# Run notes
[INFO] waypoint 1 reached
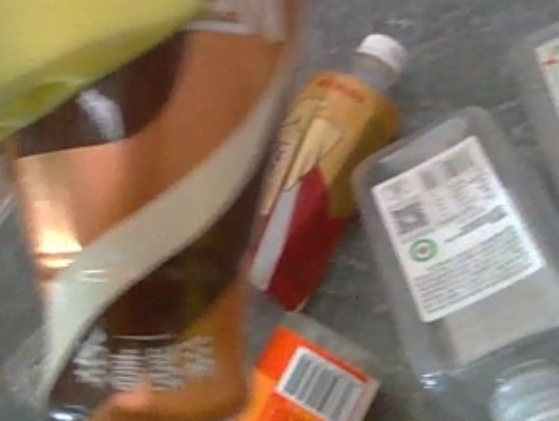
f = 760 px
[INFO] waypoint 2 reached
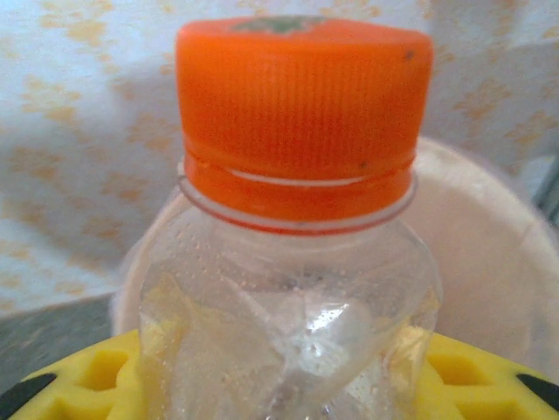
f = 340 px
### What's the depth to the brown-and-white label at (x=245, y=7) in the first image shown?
12 centimetres

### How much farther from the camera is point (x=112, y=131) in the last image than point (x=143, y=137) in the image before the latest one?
24 centimetres

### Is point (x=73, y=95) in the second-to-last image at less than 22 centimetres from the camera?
yep

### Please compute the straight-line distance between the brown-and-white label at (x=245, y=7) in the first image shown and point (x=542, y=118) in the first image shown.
28 centimetres

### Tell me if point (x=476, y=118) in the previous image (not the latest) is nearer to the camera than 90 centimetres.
yep

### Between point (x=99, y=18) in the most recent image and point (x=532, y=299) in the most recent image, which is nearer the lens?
point (x=532, y=299) in the most recent image

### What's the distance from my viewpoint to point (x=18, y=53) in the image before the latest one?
10 centimetres

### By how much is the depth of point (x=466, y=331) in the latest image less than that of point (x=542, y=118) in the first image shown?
8 centimetres

